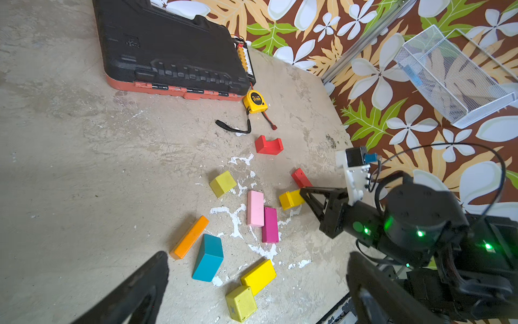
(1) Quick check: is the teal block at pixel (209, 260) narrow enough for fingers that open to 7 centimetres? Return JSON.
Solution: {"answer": true}
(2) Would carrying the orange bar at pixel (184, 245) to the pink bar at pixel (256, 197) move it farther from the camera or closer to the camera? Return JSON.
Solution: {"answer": "farther"}
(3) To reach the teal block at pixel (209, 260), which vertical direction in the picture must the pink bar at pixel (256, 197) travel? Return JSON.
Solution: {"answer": "down"}
